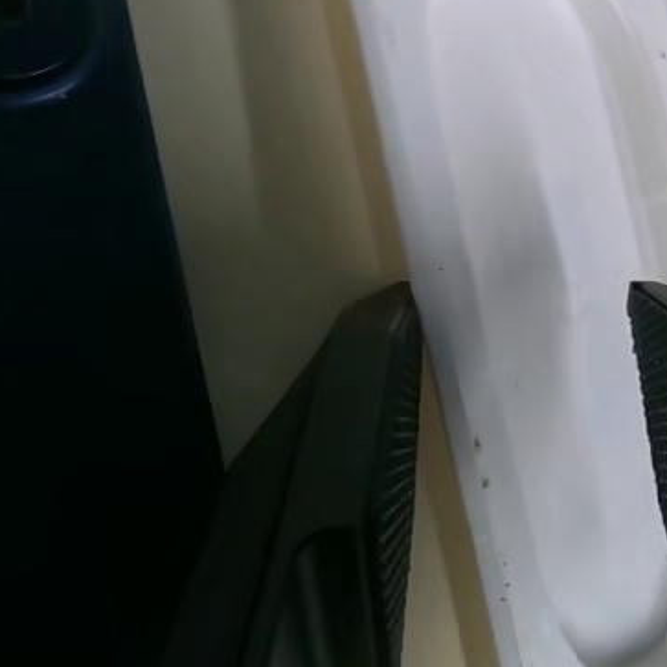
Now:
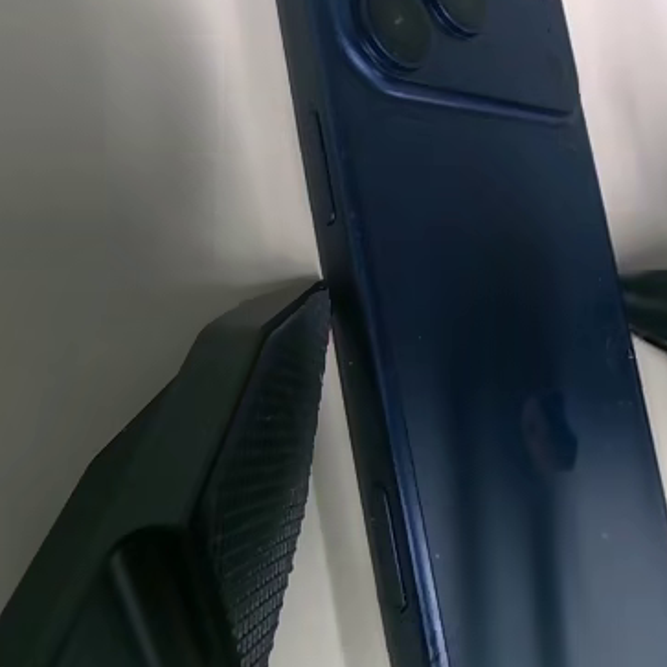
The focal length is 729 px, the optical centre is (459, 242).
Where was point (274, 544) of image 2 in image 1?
on the gripper
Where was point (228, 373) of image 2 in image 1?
on the gripper
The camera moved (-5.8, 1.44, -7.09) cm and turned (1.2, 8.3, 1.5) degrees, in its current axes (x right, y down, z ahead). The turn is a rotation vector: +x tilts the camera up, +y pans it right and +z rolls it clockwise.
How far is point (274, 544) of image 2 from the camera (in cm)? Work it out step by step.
In image 1: it moves with the camera, so can't triangulate
Depth ~ 7.7 cm
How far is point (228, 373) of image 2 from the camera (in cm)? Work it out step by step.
In image 1: it moves with the camera, so can't triangulate
Depth ~ 7.4 cm
